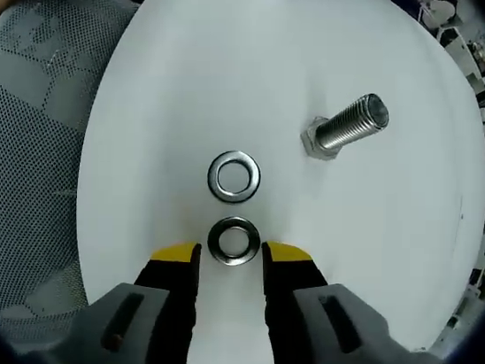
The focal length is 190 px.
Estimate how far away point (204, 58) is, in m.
0.14
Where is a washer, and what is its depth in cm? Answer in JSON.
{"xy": [227, 158], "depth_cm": 12.9}
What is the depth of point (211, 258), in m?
0.12
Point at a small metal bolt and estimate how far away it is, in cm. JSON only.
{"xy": [364, 119], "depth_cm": 6.8}
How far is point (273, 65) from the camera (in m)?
0.14
